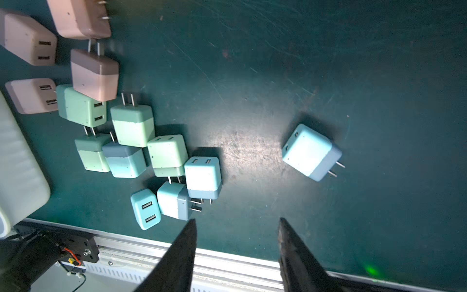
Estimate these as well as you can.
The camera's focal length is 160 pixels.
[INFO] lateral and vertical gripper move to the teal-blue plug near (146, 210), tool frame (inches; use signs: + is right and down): (-4.8, 3.6)
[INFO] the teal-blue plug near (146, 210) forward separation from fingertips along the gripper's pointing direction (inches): 3.7
